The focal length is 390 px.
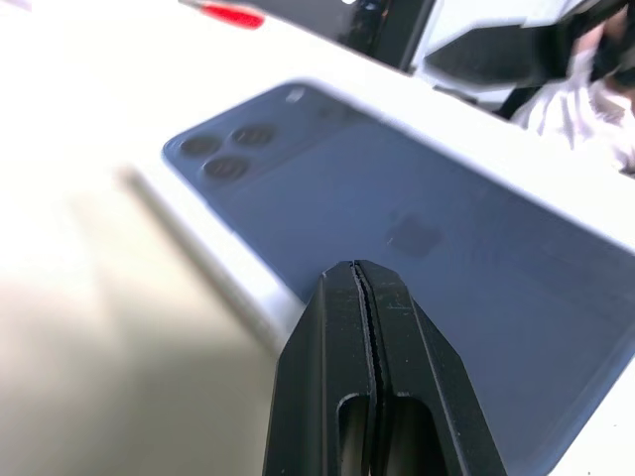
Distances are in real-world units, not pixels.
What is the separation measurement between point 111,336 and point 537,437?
0.377 feet

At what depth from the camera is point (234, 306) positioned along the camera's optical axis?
12.0 centimetres

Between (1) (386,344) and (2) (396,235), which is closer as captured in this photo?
(1) (386,344)

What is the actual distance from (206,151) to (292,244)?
6.5 cm

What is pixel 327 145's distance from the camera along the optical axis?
0.16 metres

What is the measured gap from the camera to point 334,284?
78 millimetres

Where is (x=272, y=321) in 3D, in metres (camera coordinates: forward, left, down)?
(0.108, 0.013, 0.023)

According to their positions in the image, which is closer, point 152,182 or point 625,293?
point 625,293

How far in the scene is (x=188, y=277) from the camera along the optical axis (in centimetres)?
13.2

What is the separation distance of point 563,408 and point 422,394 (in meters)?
0.05

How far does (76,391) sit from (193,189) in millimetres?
77

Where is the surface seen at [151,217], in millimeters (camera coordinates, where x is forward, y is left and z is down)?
(151, 64, -9)

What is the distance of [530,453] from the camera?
0.08 meters

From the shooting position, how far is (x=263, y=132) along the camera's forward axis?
163 mm

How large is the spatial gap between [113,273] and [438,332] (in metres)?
0.11

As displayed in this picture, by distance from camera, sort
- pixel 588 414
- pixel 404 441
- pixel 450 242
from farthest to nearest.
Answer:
1. pixel 450 242
2. pixel 588 414
3. pixel 404 441

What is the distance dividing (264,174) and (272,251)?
3.8 centimetres

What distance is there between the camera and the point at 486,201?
12.9cm

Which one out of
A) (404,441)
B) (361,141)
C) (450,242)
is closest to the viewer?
(404,441)

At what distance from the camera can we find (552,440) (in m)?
0.08

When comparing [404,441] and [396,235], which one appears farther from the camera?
[396,235]

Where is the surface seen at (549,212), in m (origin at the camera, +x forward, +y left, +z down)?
(0.132, -0.079, -0.009)

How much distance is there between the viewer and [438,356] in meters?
0.06
